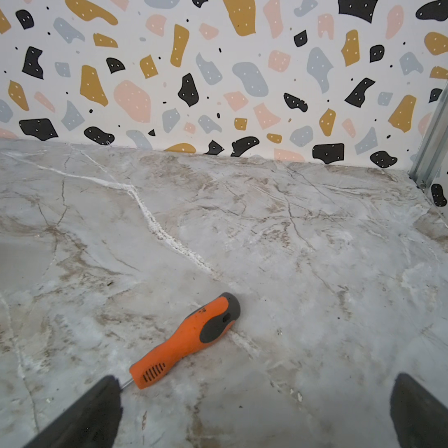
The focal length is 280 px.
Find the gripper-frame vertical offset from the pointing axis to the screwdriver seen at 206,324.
For the arm to point straight at the screwdriver seen at 206,324, its up/down shift in the gripper's own frame is 0.054 meters down.
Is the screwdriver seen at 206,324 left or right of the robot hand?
With the gripper as reference, the screwdriver seen at 206,324 sits to the left.
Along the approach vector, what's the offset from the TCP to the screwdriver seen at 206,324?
The screwdriver seen at 206,324 lies ahead of the gripper tips, along the gripper axis, by 0.085 meters.
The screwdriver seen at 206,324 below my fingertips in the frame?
No.
